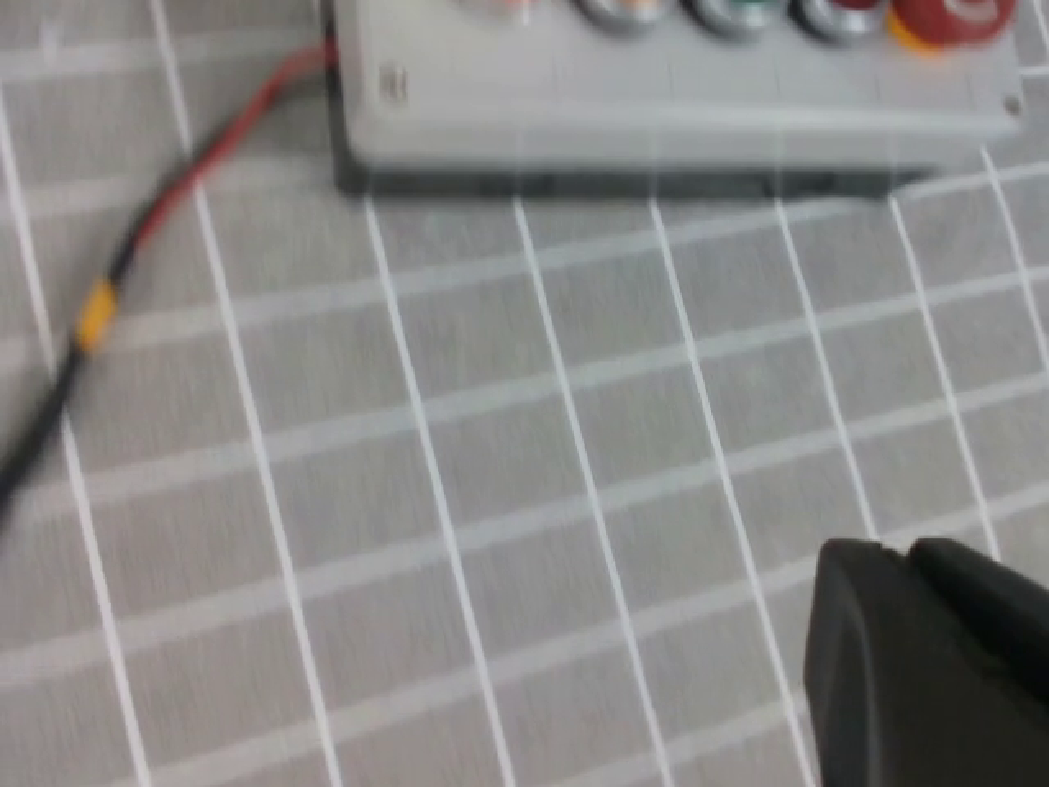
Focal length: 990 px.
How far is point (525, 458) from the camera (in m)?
0.308
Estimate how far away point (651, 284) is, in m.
0.329
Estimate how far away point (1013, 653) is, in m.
0.089
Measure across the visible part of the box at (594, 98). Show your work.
Real span ~ 20.8 cm
Opposite edges: (330, 98), (1023, 98)
Span in the image = 1023 - 330 = 693 px
